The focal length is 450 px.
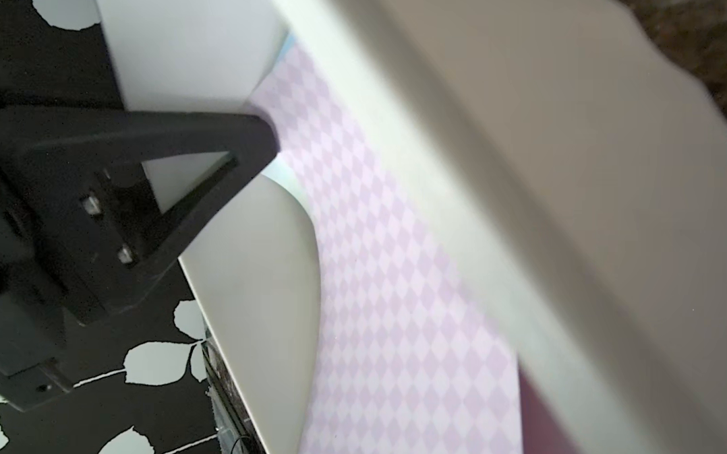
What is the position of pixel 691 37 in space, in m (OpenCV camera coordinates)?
(0.068, -0.036, 0.088)

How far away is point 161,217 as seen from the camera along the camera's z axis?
6.54 inches

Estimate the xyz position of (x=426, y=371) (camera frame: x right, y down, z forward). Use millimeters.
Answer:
(19, 39, 127)

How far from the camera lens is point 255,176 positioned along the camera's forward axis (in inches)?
6.78

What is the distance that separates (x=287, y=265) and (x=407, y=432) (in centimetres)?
8.4

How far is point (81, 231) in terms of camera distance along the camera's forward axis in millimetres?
144

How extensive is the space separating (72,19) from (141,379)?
46.2 cm

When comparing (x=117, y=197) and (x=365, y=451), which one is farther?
(x=117, y=197)

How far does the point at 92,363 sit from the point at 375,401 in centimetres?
68.2

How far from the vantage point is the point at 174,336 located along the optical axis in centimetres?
73.6

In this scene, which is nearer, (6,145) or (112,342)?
(6,145)

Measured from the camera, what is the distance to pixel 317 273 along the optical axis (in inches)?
7.31

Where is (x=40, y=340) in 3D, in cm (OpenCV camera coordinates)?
(-8.6, 2.9, 13.3)

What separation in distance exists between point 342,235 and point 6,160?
9.2cm

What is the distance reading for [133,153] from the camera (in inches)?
5.70

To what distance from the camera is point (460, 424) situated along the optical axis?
0.114 m

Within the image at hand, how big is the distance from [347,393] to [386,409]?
0.82 inches

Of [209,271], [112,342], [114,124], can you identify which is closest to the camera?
[114,124]

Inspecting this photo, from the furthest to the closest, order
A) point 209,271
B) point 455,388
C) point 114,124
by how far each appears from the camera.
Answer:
point 209,271
point 114,124
point 455,388

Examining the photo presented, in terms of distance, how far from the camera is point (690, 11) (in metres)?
0.088

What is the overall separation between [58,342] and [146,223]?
0.044 meters

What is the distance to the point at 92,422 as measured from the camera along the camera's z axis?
0.707 m
